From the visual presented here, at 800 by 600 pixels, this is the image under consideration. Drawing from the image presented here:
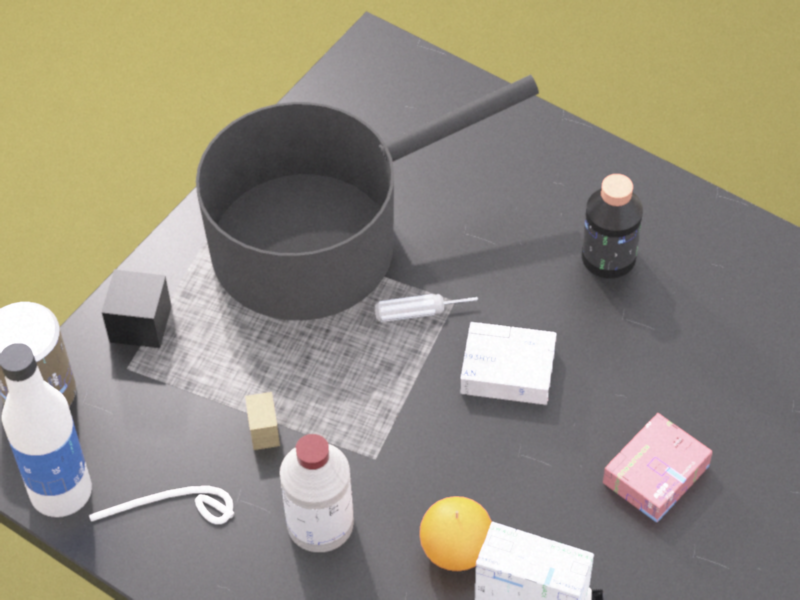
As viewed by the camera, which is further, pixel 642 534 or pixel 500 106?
pixel 500 106

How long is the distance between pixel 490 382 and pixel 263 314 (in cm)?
25.3

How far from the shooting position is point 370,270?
1896mm

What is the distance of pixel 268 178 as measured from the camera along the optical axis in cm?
201.1

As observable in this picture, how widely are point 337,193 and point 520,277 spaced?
22.3 cm

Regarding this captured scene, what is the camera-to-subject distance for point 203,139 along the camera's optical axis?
307.0 centimetres

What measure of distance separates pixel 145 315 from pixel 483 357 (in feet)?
1.111

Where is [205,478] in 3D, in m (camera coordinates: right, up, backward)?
(-0.189, -0.173, -1.804)

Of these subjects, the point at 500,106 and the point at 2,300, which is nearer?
the point at 500,106

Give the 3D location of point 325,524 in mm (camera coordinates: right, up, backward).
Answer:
(-69, -207, -1713)

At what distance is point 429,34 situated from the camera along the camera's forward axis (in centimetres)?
319.9

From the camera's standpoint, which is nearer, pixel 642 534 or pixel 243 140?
pixel 642 534

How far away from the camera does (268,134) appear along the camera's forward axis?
1957 mm

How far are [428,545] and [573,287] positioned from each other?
359 millimetres

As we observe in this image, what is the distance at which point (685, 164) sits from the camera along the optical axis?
3.020 m

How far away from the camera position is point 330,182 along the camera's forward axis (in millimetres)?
2010

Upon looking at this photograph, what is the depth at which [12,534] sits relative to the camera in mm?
2647

